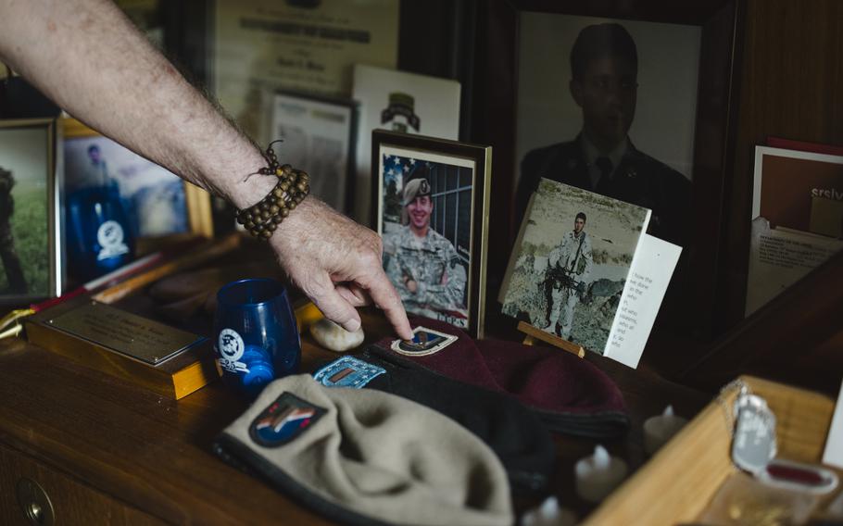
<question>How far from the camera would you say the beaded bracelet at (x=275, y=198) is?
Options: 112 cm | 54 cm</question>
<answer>112 cm</answer>
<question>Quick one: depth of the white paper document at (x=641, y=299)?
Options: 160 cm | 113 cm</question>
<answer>113 cm</answer>
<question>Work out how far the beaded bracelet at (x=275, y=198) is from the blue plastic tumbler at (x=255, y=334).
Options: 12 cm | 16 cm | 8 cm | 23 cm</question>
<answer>12 cm</answer>
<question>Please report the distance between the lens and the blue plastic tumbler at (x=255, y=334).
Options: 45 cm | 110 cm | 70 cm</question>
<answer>110 cm</answer>
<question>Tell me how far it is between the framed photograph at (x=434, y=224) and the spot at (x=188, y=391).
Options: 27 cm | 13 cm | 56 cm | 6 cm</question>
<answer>27 cm</answer>
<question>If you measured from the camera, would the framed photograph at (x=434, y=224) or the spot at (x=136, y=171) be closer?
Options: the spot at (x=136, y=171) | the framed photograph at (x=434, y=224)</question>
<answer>the framed photograph at (x=434, y=224)</answer>
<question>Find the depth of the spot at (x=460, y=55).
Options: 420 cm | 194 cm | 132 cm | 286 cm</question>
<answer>132 cm</answer>
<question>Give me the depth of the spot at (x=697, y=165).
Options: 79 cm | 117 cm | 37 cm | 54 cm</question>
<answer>117 cm</answer>
